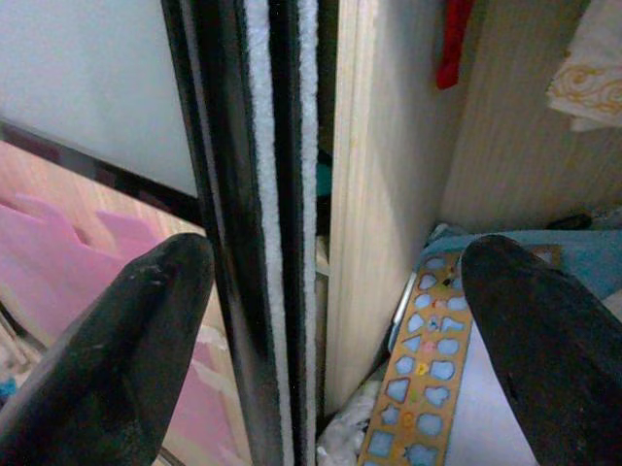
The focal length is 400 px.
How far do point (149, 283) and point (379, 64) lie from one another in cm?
26.1

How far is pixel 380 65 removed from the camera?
283 millimetres

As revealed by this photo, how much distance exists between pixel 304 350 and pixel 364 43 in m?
0.21

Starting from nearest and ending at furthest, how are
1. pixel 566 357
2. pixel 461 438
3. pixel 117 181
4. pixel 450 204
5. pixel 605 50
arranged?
pixel 566 357 < pixel 117 181 < pixel 605 50 < pixel 461 438 < pixel 450 204

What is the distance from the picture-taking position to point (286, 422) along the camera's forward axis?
1.031 ft

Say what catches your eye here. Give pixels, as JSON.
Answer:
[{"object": "sliding door", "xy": [243, 193]}]

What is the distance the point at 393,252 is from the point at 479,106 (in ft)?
0.83

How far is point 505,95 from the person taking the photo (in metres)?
0.53

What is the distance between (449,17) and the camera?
350 mm

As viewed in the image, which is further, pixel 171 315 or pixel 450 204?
pixel 450 204

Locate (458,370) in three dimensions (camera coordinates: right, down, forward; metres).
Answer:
(0.175, 0.168, 0.482)

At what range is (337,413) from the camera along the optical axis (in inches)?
20.08

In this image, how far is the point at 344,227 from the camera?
0.35 meters

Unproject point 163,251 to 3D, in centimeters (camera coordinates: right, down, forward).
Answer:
(-3.1, 0.4, 8.0)

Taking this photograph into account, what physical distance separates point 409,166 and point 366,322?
19.3 centimetres

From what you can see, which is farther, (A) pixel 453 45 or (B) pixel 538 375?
(A) pixel 453 45

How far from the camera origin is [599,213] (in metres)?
0.55

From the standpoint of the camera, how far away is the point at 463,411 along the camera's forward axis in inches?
17.59
